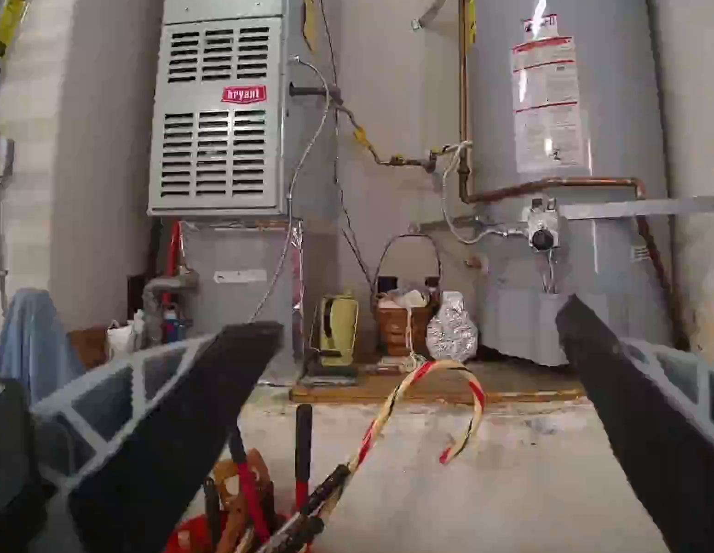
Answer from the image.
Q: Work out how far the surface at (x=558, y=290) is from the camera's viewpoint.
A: 110.2 cm
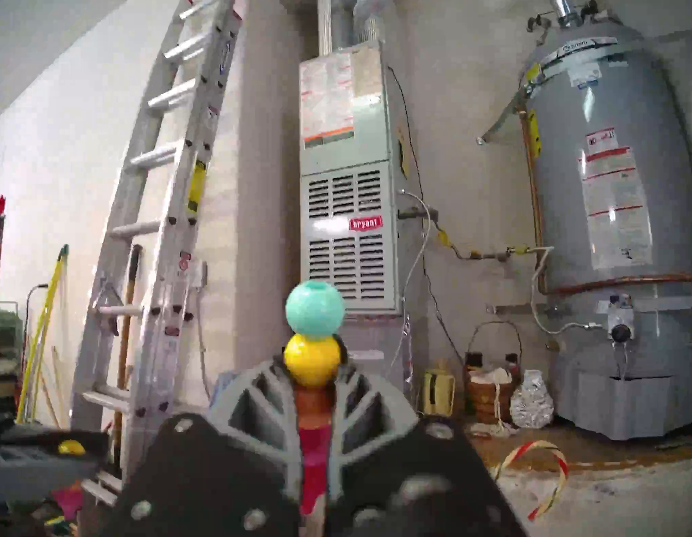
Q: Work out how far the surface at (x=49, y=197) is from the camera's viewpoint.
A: 190.1 cm
